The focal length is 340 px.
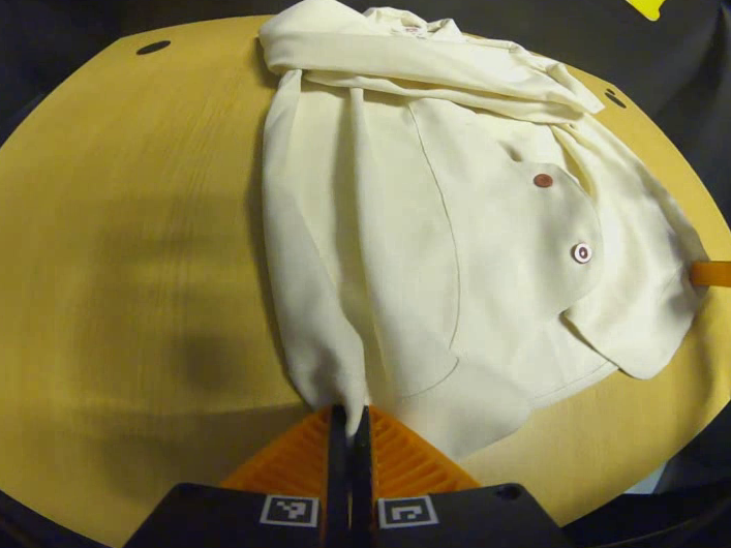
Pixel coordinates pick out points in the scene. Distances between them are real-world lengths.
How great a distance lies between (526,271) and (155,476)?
0.809 feet

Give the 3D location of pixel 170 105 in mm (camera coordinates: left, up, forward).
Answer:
(179, 176, 228)

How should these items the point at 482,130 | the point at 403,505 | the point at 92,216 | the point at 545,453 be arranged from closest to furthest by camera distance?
1. the point at 403,505
2. the point at 545,453
3. the point at 92,216
4. the point at 482,130

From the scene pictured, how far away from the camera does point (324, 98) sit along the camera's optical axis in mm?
237

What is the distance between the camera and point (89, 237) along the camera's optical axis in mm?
161

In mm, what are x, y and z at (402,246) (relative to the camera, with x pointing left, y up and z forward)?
(-21, 17, 182)

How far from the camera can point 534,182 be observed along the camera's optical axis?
0.21 metres

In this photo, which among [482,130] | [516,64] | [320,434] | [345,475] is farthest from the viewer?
[516,64]

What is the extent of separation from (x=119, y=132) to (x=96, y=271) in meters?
0.16

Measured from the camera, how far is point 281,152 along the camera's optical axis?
0.644 feet

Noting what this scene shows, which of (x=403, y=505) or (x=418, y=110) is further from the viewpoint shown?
(x=418, y=110)

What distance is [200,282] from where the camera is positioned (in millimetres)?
161

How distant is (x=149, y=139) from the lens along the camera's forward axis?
0.674ft

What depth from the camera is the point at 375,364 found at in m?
0.15

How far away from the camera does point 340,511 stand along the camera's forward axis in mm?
67

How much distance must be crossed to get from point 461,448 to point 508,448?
0.03 m

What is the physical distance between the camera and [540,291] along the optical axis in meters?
0.18

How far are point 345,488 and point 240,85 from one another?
345 mm

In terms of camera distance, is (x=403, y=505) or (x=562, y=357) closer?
(x=403, y=505)

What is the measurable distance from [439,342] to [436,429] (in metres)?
0.05

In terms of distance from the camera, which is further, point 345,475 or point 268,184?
point 268,184

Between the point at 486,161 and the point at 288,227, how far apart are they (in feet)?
0.51

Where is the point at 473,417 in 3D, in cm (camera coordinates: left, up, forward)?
(-5.2, -7.8, 13.8)
